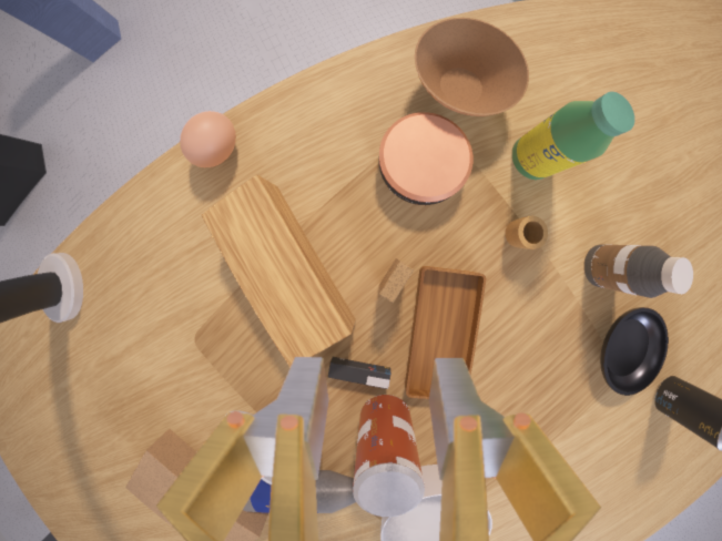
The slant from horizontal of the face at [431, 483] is 86 deg.
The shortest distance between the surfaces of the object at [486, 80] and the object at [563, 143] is 3 cm.
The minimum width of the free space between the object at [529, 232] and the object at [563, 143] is 4 cm.
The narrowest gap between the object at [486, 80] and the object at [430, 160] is 1 cm.
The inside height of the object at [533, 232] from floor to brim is 3 cm.
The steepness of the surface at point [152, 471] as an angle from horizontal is 0 deg.
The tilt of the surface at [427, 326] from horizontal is 0 deg.
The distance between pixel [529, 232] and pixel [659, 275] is 14 cm.
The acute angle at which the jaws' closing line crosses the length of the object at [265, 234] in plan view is 59 deg.
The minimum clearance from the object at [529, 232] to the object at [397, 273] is 10 cm.
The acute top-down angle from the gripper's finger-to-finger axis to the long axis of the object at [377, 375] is 11 deg.
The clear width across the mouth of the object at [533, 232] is 2 cm.
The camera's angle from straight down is 5 deg.
